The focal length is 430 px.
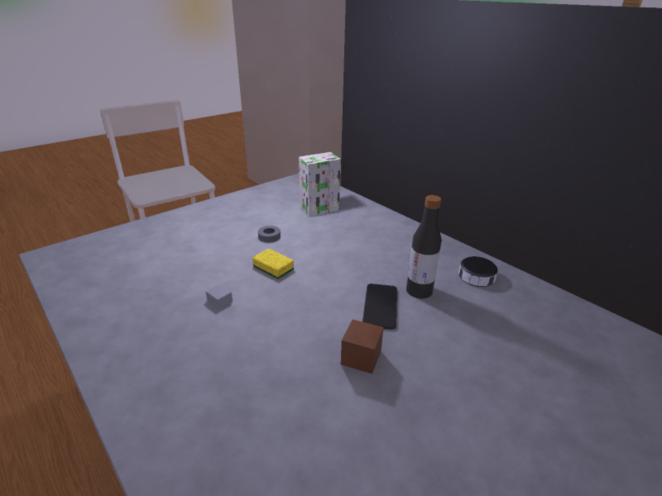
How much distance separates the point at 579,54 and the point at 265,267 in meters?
0.866

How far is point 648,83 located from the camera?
888 mm

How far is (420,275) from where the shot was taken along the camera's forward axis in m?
0.922

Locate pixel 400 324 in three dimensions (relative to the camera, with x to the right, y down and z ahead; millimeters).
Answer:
(144, 157, 879)

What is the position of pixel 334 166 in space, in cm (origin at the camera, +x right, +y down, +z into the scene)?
(1.1, -23.6, 123.8)

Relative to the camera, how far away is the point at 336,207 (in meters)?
1.311

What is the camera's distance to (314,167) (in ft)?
3.963

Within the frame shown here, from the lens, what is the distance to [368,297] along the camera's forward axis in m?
0.941

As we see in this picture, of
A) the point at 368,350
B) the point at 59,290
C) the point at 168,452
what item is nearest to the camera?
the point at 168,452

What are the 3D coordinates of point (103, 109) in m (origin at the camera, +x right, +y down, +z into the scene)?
(-1.195, -0.726, 2.244)

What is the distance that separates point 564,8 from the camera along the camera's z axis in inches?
37.69

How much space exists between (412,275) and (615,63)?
630 millimetres

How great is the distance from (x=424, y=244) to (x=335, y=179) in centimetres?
46.2

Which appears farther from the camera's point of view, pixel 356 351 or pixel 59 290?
pixel 59 290

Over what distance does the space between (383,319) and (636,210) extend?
0.645m

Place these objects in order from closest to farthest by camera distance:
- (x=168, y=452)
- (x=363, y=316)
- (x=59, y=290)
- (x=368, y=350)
(x=168, y=452), (x=368, y=350), (x=363, y=316), (x=59, y=290)

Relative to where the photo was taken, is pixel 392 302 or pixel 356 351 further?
pixel 392 302

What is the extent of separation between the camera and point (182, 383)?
0.741 m

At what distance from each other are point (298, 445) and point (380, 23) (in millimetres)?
1247

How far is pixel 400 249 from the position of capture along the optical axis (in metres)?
1.132

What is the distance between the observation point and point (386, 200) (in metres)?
1.592

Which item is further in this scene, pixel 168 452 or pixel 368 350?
pixel 368 350

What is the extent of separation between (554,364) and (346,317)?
15.74 inches
